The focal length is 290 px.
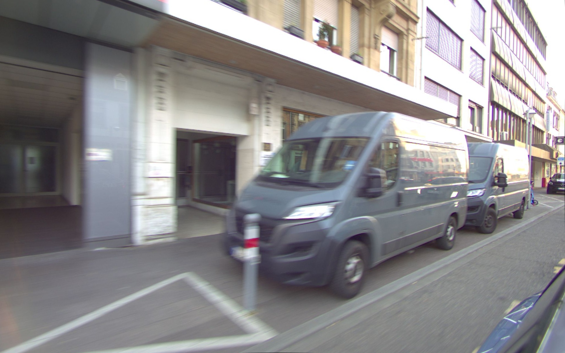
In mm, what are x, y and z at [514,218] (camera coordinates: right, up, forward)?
(7961, -1478, 9851)

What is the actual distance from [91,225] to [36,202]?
7.47 m

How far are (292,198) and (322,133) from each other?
1.49 m

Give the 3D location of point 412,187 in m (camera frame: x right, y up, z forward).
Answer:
(2.05, -0.21, 4.48)

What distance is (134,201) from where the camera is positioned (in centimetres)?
553

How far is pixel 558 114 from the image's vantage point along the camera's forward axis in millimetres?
40938

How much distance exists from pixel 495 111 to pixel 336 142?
73.3 feet

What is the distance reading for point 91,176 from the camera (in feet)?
16.4

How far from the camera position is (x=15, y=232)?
5.88 metres

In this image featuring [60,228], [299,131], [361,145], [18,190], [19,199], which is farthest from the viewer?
[18,190]

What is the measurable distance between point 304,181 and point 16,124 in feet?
46.7

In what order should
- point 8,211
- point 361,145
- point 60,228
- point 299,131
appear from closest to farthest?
point 361,145 < point 299,131 < point 60,228 < point 8,211

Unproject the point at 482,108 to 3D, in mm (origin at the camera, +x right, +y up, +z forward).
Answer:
(14070, 4308, 20160)

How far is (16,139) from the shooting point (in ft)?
40.3

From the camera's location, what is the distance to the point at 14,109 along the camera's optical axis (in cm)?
912

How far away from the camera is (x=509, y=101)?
22.8 meters

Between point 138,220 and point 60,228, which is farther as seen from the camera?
point 60,228

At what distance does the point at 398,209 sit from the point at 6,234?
23.7 feet

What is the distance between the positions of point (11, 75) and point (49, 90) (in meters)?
1.02

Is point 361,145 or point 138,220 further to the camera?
point 138,220

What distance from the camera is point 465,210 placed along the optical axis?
20.5ft

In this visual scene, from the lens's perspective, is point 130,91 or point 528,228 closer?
point 130,91

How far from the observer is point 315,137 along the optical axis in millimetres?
4608
